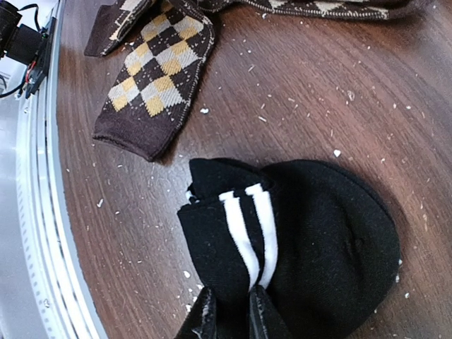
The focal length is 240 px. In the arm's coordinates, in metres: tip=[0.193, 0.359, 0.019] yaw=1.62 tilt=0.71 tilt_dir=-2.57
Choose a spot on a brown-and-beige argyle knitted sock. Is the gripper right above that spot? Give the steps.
Brown-and-beige argyle knitted sock: at (146, 107)
Where the gripper would land: (233, 296)
Error right in the image ≈ -0.058 m
Error up in the image ≈ 0.101 m
Image right, in the arm's axes = (cos(yaw), sin(yaw)) = (cos(1.62), sin(1.62)) = (-0.049, 0.999)
Image up, in the arm's axes = (-sin(yaw), cos(yaw)) = (-0.999, -0.049)
Move = error right × image right + error up × image up = -0.058 × (-0.049, 0.999) + 0.101 × (-0.999, -0.049) = (-0.098, -0.063) m
New position = tip + move = (0.193, 0.359) + (-0.098, -0.063) = (0.095, 0.296) m
Length of the move = √((-0.098)² + (-0.063)²) = 0.117 m
Lined up (within 0.02 m)? 0.117 ≥ 0.02, so no
